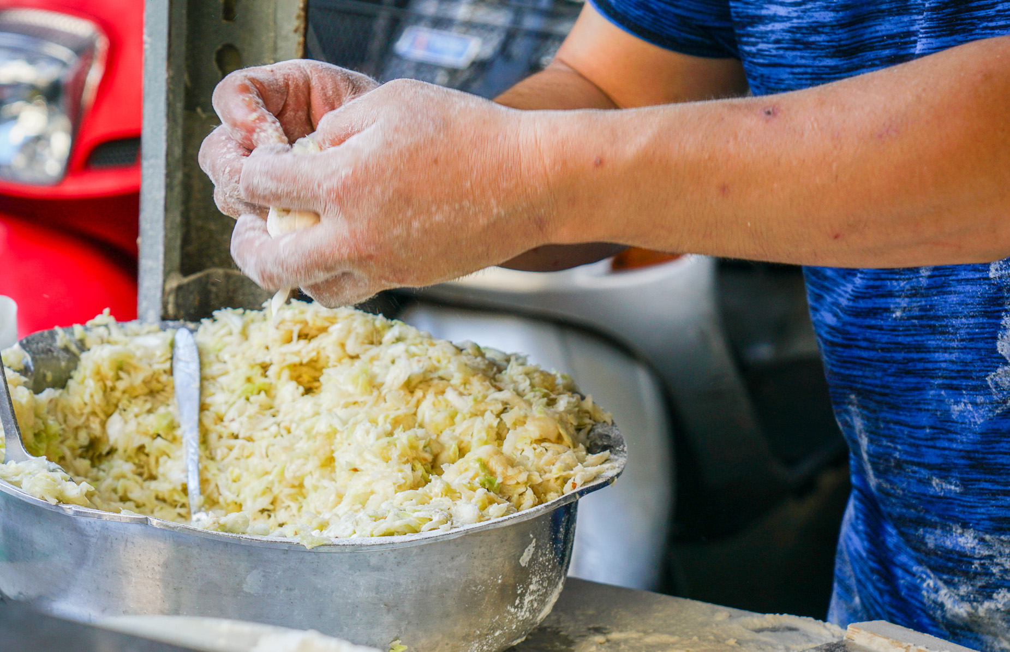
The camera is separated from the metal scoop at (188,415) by 626 millimeters.
